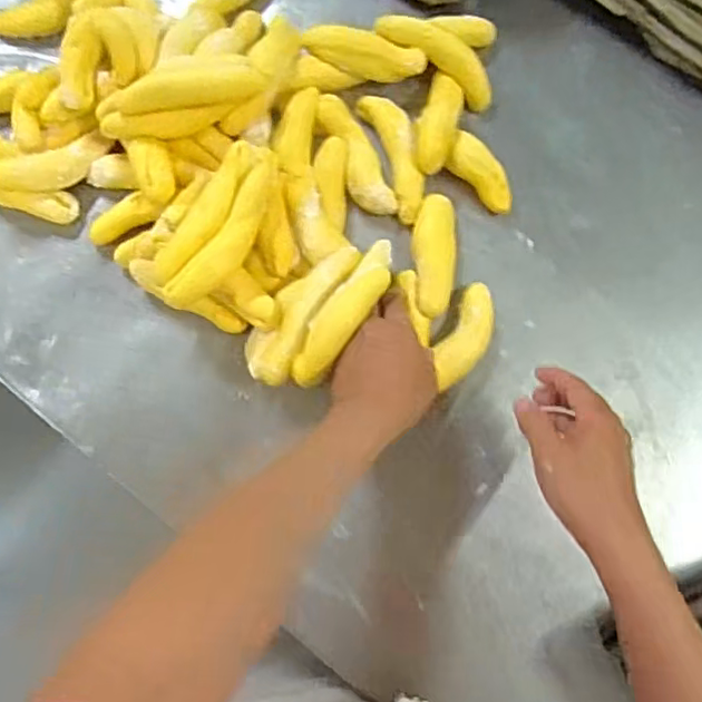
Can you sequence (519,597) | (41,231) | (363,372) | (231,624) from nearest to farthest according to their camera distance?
(231,624) < (363,372) < (519,597) < (41,231)

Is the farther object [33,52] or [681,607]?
[33,52]

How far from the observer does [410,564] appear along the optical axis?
0.584 metres

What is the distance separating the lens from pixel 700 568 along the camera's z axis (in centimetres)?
57.6

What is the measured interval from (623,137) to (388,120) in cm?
25.0

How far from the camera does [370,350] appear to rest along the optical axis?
1.695ft

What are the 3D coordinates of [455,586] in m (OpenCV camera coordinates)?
(0.091, 0.207, 0.576)

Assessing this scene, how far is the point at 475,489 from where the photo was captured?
0.591 meters

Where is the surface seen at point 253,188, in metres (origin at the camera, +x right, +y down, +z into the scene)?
(-0.084, -0.140, 0.568)

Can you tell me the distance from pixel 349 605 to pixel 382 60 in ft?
1.689

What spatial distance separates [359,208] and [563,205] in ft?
0.682

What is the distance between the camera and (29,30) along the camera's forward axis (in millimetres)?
673

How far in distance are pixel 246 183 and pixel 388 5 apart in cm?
29.1

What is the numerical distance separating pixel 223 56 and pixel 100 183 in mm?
167

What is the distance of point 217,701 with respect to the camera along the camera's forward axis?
1.090ft

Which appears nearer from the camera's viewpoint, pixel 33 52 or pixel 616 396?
pixel 616 396

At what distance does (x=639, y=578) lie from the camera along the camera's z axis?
0.409 metres

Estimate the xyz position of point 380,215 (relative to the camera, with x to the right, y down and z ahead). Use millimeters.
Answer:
(29, -131, 635)

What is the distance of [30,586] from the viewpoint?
52.87 inches

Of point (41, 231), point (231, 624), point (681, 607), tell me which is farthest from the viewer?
point (41, 231)

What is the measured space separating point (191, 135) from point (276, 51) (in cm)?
11.5

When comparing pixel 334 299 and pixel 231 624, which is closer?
pixel 231 624

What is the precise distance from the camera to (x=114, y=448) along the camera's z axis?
1.953ft
